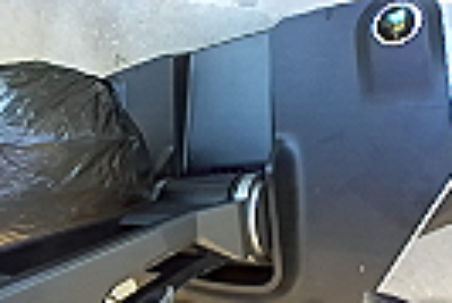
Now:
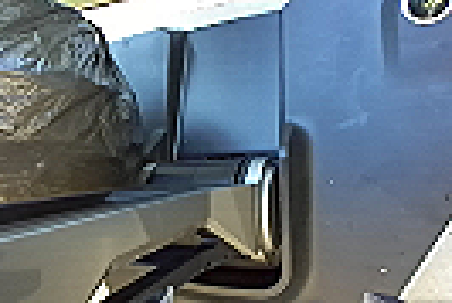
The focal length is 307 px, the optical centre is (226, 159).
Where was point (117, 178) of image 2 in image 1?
[128, 210]
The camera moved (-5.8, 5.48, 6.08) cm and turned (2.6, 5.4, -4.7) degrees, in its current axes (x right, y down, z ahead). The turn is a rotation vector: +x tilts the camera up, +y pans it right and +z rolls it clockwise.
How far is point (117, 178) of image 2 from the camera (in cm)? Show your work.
Same point in image 1: (128, 210)
Lens distortion: small
Corrected for the turn = (128, 210) rotated by (-2.6, -5.4, 4.7) degrees = (89, 217)
Shift in y = 217 - 178 = 39 px
Pixels from centre = 217 - 159 = 58 px
Depth = (focal length * move down - pixels from centre * move ahead) / shift = (307 * 5.48 - 58 * 6.08) / 39 = (1682.36 - 352.64) / 39 = 1329.72 / 39 = 34.1 cm
